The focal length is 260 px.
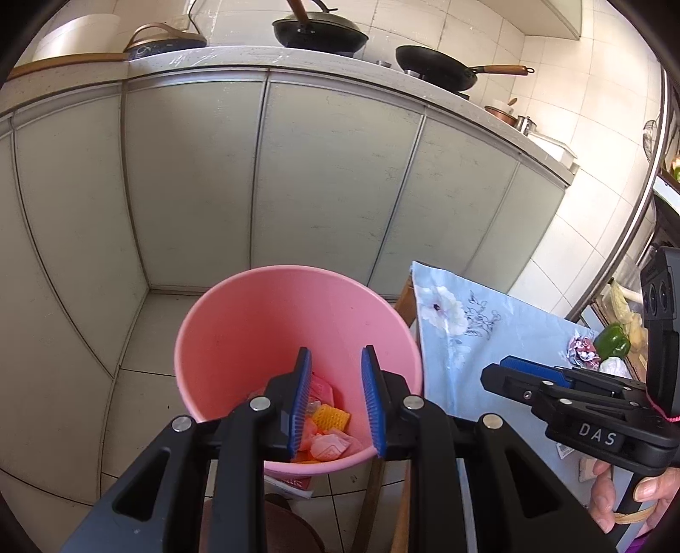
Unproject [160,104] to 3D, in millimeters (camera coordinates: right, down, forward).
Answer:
(-419, -435, 394)

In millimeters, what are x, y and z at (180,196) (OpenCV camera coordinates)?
(-417, -245, 573)

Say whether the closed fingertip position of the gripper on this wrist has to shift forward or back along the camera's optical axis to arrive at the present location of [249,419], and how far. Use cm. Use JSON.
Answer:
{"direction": "back", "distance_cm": 6.3}

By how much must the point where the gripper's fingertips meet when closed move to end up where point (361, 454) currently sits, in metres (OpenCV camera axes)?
(0.016, 0.081, 0.026)

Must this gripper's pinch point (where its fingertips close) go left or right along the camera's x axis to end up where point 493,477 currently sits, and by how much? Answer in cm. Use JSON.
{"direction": "right", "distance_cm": 4.0}

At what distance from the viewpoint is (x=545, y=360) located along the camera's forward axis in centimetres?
28.8

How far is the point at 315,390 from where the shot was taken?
0.379 metres

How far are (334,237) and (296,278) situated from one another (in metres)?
0.476

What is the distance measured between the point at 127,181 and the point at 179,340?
0.623 m

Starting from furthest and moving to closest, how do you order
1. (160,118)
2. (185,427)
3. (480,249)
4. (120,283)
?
(480,249) → (120,283) → (160,118) → (185,427)

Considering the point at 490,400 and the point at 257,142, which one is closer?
the point at 490,400

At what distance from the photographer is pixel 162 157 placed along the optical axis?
19.21 inches

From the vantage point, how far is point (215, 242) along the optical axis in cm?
69.2

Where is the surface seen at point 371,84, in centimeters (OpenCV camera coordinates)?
(7.7, -47.5, 47.2)

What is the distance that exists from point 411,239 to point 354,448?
2.191 feet

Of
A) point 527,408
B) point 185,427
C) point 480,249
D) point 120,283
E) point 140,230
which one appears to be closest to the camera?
point 185,427

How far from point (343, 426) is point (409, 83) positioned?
2.322 feet

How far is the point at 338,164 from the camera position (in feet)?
1.997

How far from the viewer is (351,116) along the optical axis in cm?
52.6

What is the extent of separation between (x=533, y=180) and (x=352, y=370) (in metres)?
0.925

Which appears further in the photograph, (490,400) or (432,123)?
(432,123)

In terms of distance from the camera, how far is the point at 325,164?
602mm

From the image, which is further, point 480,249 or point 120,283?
point 480,249

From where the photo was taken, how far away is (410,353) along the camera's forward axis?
9.50 inches

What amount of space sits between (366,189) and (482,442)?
68.6 centimetres

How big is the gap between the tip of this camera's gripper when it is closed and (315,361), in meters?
0.265

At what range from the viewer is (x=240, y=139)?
51.6 centimetres
